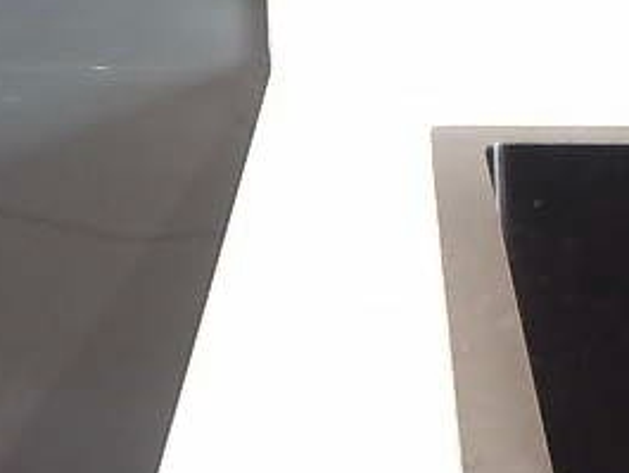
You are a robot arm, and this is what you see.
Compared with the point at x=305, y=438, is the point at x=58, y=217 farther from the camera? Yes.
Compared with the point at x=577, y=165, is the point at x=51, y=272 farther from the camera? Yes.
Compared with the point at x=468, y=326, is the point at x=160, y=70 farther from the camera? Yes.
